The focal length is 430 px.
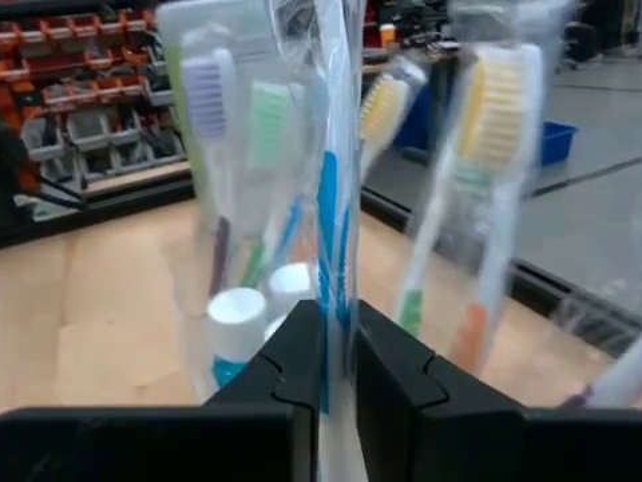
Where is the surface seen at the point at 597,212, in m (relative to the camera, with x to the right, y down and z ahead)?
(1.305, -0.136, 2.151)

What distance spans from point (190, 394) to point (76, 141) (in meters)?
1.934

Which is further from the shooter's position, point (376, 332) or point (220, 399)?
point (376, 332)

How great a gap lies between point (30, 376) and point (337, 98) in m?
0.294

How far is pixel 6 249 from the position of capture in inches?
17.91

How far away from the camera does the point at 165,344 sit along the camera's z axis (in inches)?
11.56

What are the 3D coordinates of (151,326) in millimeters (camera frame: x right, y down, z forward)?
(-126, 63, 314)

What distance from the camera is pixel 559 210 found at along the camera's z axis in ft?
7.231

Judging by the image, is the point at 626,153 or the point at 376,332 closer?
the point at 376,332

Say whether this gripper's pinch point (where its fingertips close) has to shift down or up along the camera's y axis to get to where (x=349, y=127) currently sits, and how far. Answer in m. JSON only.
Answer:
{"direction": "up", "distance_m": 0.043}

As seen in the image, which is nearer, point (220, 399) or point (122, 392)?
point (220, 399)

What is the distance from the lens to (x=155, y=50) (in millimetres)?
1849

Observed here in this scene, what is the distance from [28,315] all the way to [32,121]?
6.269 feet

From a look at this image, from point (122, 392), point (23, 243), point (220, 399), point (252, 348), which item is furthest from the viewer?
point (23, 243)

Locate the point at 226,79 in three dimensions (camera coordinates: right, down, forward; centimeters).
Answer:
(-7.9, -13.5, 35.7)

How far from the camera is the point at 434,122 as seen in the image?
9.623ft

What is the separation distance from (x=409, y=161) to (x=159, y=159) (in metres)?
1.863

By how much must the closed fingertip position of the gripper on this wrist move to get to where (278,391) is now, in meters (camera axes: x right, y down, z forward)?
(-0.008, 0.002, -0.048)

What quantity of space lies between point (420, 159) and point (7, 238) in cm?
293.8

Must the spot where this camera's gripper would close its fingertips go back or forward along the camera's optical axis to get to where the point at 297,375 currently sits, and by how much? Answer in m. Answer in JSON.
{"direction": "back", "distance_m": 0.043}

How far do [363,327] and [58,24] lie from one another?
7.059 ft

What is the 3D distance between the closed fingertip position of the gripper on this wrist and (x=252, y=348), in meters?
0.060

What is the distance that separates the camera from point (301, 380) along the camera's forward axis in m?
0.065

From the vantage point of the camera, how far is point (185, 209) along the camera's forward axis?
1.682 feet

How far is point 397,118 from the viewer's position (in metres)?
0.194

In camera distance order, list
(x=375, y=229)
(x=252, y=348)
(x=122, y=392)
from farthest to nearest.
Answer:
(x=375, y=229) → (x=122, y=392) → (x=252, y=348)

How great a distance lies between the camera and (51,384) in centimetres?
26.5
